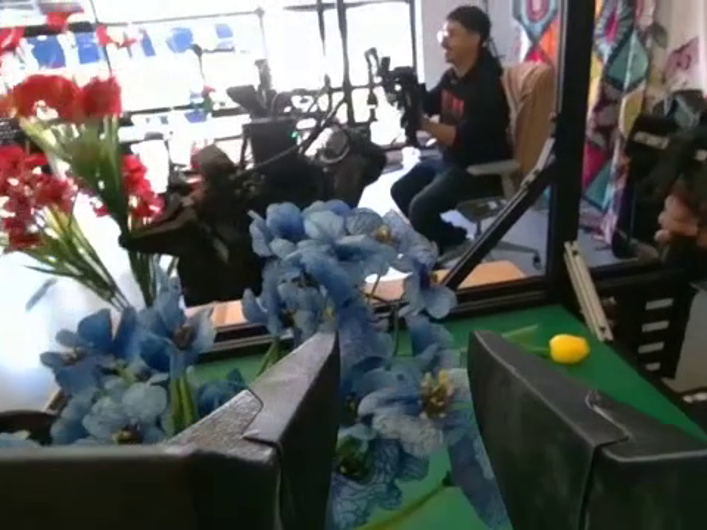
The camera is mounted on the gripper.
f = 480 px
the surface at <497, 293> range from camera: 0.78 meters
d(the surface at <262, 340>, the surface at <629, 443>): 0.70 meters
the surface at <262, 340> depth estimate: 0.73 meters
more distant of the surface at <2, 299> / the surface at <629, 443>: The surface at <2, 299>
